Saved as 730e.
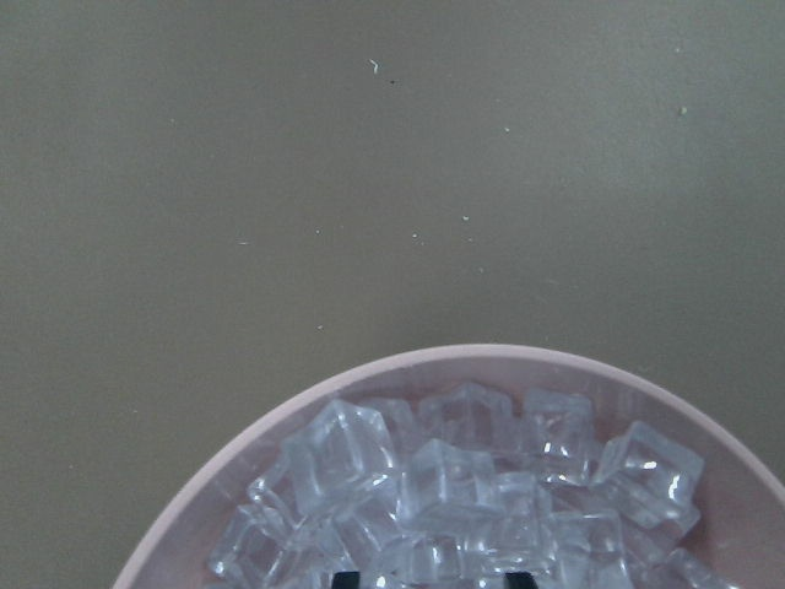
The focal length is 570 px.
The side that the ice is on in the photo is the right.
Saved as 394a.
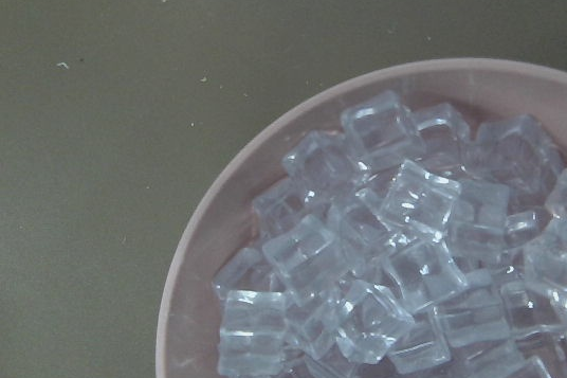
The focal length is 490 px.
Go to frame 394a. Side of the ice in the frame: right.
